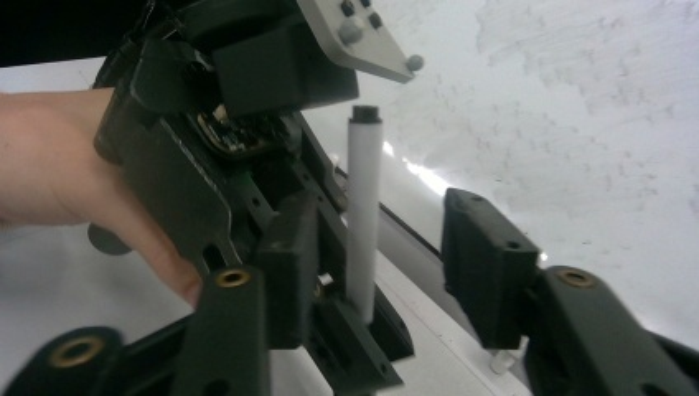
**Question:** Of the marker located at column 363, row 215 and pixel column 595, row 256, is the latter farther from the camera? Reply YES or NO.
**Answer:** YES.

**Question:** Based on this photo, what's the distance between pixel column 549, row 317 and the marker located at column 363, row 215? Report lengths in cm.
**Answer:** It's about 6cm.

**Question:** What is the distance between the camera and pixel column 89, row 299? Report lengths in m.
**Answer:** It's 0.21m away.

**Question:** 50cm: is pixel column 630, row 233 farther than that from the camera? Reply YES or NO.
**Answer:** NO.

